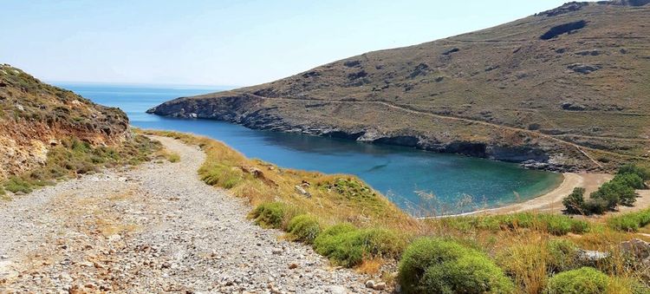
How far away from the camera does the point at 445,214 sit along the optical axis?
7.99 meters

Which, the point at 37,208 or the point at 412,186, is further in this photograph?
the point at 412,186

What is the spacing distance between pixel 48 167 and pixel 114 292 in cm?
1865

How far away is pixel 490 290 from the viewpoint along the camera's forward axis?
568 centimetres

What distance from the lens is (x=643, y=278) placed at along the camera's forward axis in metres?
5.85

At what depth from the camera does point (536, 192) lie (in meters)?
68.4

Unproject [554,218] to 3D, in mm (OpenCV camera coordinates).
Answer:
(8624, 2674, 15344)

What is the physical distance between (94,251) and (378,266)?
272 inches

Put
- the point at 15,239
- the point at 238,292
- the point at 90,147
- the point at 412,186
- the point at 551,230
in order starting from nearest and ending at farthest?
the point at 238,292 → the point at 15,239 → the point at 551,230 → the point at 90,147 → the point at 412,186

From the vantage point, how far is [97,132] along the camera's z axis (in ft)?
98.8

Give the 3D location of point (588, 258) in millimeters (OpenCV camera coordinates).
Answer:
(4137, 1758, 6414)

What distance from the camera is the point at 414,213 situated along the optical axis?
9555mm

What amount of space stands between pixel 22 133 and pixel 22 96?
6.30 meters

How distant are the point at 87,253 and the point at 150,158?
2448 centimetres

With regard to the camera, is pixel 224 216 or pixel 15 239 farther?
pixel 224 216

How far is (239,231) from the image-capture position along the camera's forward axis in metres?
11.9

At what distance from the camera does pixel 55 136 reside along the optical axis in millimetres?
25688

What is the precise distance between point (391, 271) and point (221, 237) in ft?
18.1

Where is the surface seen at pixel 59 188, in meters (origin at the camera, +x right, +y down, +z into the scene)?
(-12.60, 1.97, 19.34)

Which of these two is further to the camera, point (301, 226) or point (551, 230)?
point (551, 230)

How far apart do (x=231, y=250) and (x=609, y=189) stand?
58.8 meters

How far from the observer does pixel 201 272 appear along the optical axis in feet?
27.2

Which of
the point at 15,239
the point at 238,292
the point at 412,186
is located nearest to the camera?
the point at 238,292
